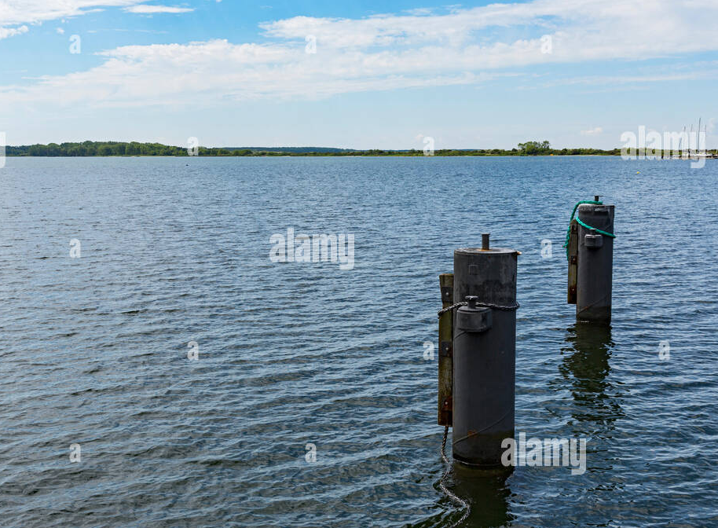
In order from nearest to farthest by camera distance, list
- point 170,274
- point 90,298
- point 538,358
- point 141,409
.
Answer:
point 141,409 → point 538,358 → point 90,298 → point 170,274

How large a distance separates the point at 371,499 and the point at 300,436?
3.00 metres

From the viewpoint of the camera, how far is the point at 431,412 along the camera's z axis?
1650 cm

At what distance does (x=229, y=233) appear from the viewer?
53103 mm

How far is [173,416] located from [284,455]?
129 inches

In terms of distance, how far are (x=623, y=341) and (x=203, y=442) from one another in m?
13.4

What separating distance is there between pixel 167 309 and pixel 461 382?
1680 cm

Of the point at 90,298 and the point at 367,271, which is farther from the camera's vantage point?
the point at 367,271

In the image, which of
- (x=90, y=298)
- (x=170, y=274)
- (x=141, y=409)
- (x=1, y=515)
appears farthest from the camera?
(x=170, y=274)

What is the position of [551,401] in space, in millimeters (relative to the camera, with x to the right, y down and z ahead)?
(4467, 3193, 17514)

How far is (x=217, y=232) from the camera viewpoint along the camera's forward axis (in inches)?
2111

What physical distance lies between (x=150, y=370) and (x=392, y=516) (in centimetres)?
968

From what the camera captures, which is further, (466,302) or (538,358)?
(538,358)

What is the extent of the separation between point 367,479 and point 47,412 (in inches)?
307

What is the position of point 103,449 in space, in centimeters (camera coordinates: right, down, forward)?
(-505, 367, 1432)

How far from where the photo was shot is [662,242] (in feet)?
151

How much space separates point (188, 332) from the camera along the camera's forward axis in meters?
23.3

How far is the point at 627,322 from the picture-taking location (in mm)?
24826

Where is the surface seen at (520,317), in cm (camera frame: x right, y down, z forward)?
(548, 184, 2569)

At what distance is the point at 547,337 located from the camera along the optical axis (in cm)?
2295

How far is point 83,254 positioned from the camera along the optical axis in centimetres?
4079

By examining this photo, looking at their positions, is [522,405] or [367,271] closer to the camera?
[522,405]

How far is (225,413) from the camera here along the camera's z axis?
16.3m
